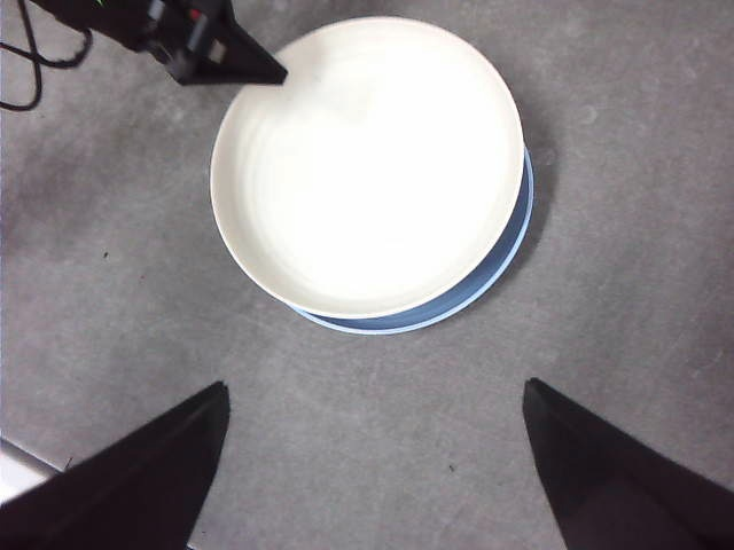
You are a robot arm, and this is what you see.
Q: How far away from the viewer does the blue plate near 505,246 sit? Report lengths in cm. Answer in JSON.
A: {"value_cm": 32.8}
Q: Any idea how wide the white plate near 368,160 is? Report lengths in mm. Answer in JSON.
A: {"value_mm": 201}
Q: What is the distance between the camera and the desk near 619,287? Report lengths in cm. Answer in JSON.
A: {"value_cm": 32.5}
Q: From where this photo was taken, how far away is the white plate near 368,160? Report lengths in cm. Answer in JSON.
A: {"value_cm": 36.7}
